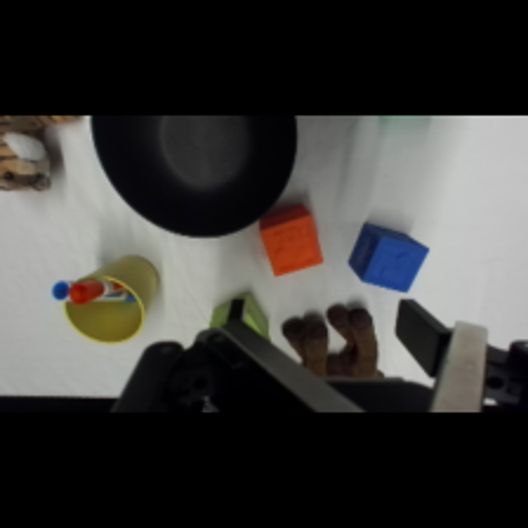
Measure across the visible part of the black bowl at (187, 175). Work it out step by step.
Physical span ≈ 16.4 cm
Edge pixels: (109, 176), (288, 176)
Apparent span = 288 − 109 = 179 px
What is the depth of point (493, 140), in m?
0.31
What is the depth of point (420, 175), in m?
0.33
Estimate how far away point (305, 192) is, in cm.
32.9
